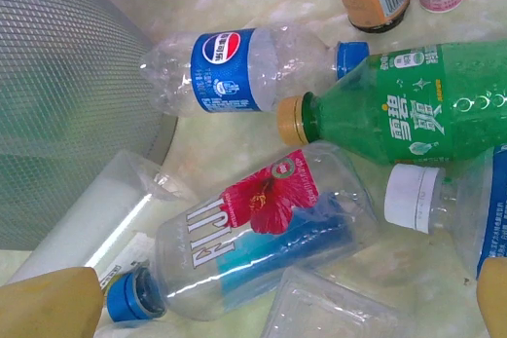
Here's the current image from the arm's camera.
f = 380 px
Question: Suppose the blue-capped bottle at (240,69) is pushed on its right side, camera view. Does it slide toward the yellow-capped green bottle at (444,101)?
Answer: No.

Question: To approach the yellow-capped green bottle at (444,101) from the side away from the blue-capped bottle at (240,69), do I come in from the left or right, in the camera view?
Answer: Right.

